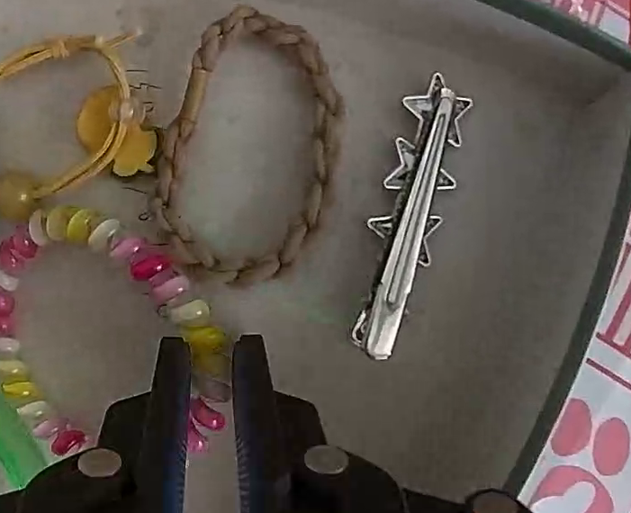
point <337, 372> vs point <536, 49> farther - point <337, 372>
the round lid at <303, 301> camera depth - not visible
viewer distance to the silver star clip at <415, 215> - 5 inches
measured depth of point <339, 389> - 5 inches
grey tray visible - yes
